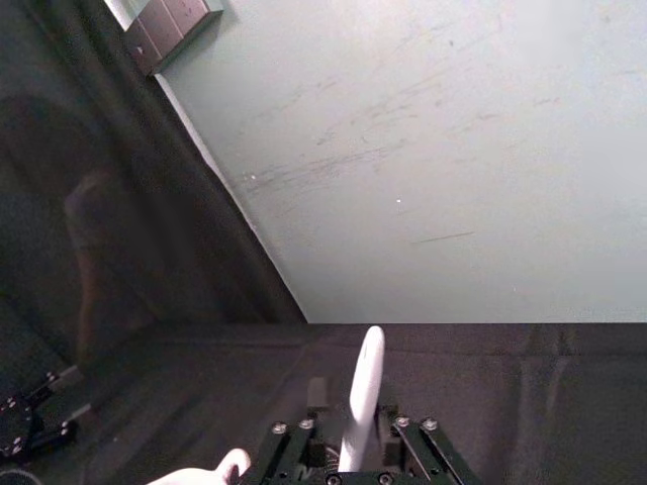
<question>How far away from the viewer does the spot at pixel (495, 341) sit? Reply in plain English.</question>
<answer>I'd estimate 0.368m.</answer>
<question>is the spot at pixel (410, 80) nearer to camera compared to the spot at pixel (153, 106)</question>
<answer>Yes</answer>
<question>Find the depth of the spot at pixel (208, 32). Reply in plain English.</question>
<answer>About 0.764m.</answer>
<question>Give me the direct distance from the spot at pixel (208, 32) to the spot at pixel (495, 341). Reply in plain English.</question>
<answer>I'd say 0.743m.</answer>
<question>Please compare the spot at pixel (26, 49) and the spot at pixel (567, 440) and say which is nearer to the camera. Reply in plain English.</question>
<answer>The spot at pixel (567, 440) is in front.</answer>
